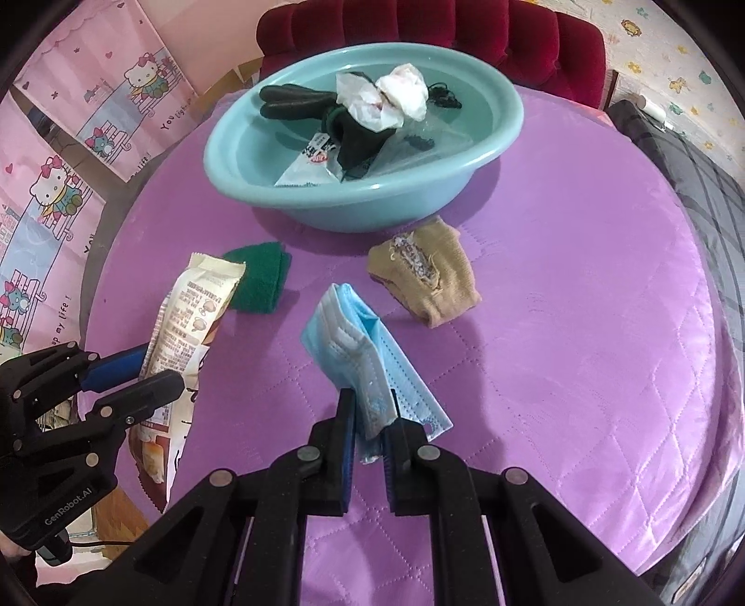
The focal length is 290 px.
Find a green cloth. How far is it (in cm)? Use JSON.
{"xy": [267, 264], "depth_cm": 23.5}
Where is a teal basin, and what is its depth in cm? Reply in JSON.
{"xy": [249, 150], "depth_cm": 22.6}
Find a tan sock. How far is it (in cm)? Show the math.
Location: (423, 266)
Opposite edges: (404, 232), (445, 322)
Size in pixels = √((445 − 404)² + (322 − 232)²) = 99 px
Real size ≈ 6.8 cm
Distance from the camera = focal length × real size / size in pixels = 290 × 6.8 / 99 = 19.9 cm
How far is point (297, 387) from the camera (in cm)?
21.0
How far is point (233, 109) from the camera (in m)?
0.205
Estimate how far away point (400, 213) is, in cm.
19.3
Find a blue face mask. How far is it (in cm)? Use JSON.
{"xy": [345, 337], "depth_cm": 12.4}
